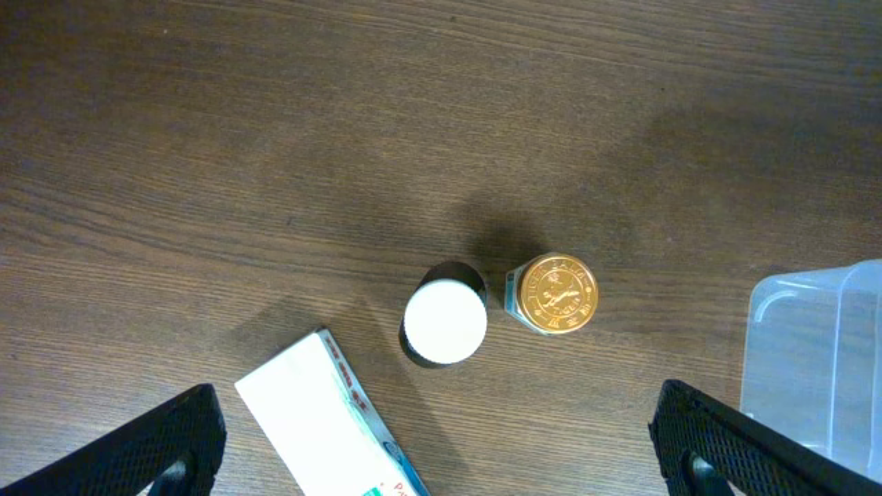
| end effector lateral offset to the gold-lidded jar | 2.1 inches to the right |
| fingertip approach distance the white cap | 2.5 inches |
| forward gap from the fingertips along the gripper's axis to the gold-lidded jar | 4.6 inches |
